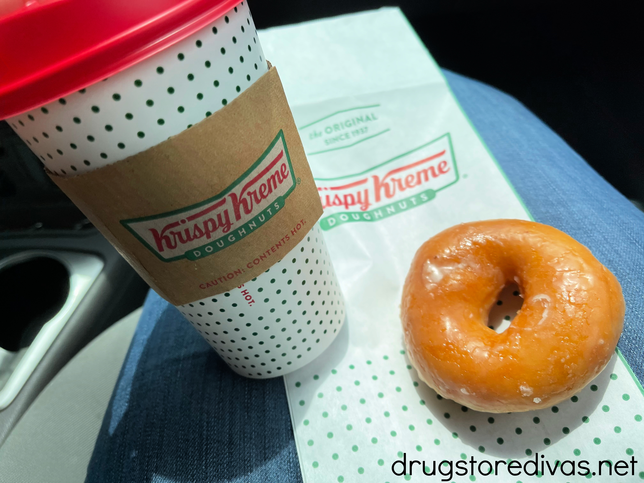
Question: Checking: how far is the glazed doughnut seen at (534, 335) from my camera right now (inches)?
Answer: 7.8 in.

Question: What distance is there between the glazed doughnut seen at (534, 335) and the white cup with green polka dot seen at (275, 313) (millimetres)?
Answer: 105 mm.

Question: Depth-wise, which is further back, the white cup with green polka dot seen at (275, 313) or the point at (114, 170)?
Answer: The white cup with green polka dot seen at (275, 313).

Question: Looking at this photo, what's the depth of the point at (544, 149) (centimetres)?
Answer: 30.7 cm.

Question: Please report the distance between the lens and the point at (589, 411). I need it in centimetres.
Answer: 21.1 cm.

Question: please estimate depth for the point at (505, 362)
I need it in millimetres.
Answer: 199 mm.

